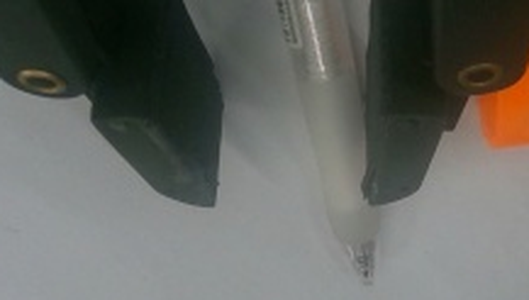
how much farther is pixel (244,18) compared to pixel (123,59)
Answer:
2.7 centimeters.
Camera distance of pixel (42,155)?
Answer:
12.2 centimeters.
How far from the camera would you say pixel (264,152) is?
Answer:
11.7 centimeters.
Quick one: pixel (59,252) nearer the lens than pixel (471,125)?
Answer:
No.
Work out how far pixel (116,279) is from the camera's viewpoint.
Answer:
13.8 centimeters.
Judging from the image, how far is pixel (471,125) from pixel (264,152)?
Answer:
4.5 centimeters.
